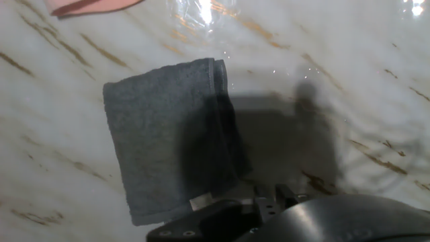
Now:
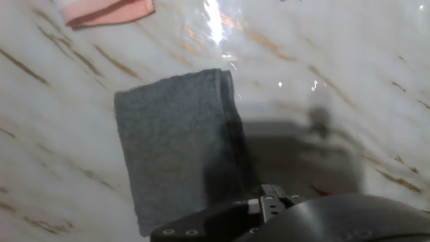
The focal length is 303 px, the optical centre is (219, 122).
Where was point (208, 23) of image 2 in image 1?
[200, 10]
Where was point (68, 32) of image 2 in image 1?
[53, 21]
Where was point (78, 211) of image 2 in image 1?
[71, 203]
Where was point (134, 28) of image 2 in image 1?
[121, 16]
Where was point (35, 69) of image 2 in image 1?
[19, 59]
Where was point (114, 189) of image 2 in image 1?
[106, 180]
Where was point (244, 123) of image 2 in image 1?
[236, 112]
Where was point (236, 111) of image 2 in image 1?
[229, 101]
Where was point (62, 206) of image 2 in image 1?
[54, 199]
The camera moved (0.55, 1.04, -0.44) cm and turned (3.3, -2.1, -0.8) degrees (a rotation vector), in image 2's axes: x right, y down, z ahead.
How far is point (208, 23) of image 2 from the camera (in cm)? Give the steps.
In image 1: (200, 10)
Lens distortion: small
Without the rotation = (200, 10) rotated by (-3.3, 2.1, 0.8) degrees = (213, 29)
Parallax in y = 29 - 23 = 6 px, too small to triangulate
Depth by eye: about 40.1 cm
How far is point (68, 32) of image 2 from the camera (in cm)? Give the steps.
In image 1: (53, 21)
Lens distortion: small
Without the rotation = (53, 21) rotated by (-3.3, 2.1, 0.8) degrees = (71, 40)
Parallax in y = 40 - 32 = 8 px, too small to triangulate
Depth by eye: about 40.4 cm
